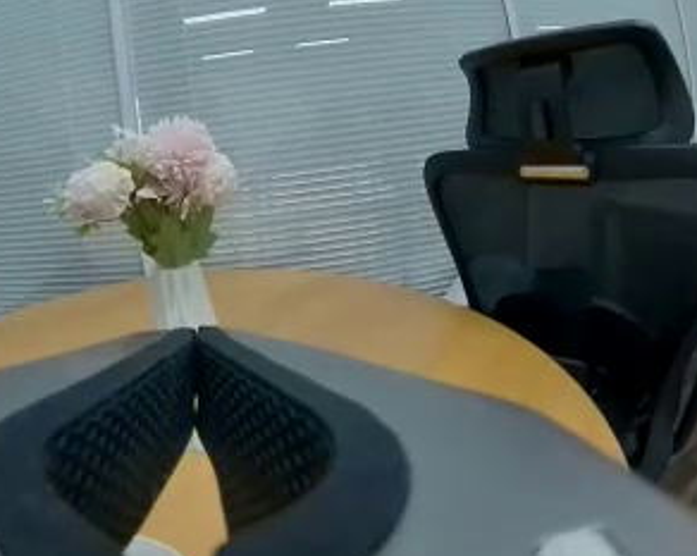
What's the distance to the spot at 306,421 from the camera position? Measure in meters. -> 0.079 meters
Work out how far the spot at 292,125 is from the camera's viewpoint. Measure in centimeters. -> 85.6 centimeters
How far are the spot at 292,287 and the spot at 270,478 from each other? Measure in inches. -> 28.6 inches
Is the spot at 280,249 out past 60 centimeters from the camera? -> yes
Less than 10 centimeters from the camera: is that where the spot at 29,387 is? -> yes
